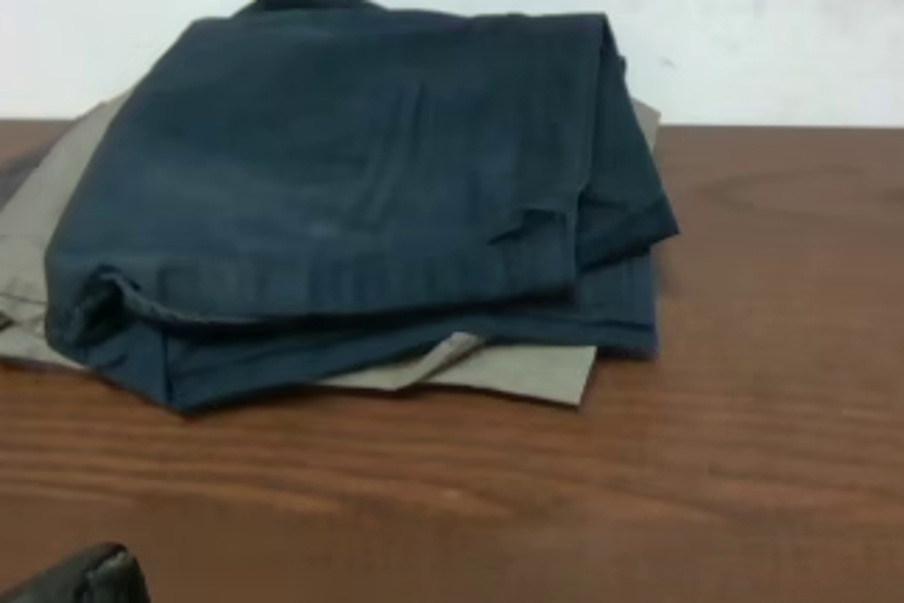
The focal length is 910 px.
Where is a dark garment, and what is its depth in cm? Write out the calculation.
Pixel: (372, 185)
Endpoints: (62, 219), (646, 147)
Size in pixels = √((646 − 62)² + (219 − 147)²) = 588 px
Actual size ≈ 25.2 cm
Depth = focal length × actual size ÷ size in pixels = 910 × 25.2 ÷ 588 = 39.0 cm
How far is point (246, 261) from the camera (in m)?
0.341
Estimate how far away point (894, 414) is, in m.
0.364
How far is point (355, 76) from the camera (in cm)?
46.3
